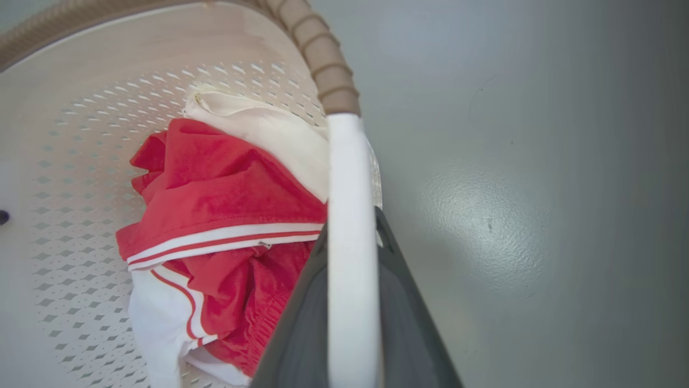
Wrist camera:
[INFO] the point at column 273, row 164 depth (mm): 170
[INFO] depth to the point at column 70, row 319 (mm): 191
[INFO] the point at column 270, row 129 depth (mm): 175
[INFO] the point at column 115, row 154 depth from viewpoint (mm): 224
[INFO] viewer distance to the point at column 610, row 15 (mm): 180
